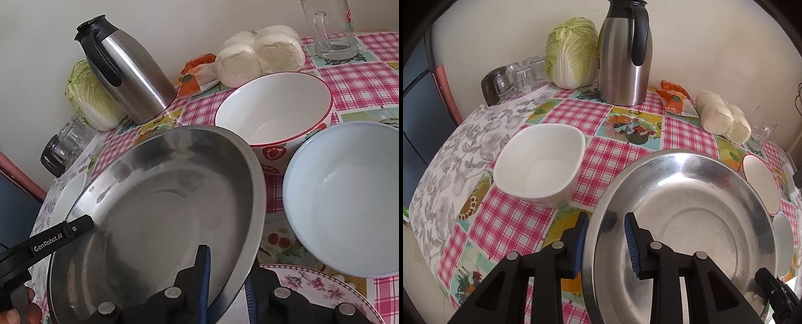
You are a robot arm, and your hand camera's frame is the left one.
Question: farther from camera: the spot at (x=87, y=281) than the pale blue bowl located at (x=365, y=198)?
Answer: yes

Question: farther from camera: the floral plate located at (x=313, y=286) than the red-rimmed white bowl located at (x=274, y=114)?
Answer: no

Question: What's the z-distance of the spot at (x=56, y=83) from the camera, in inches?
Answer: 25.7in

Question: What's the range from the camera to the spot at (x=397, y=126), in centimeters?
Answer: 15.9cm

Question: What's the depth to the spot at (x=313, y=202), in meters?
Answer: 0.133m

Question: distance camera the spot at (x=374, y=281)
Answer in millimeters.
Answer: 97mm

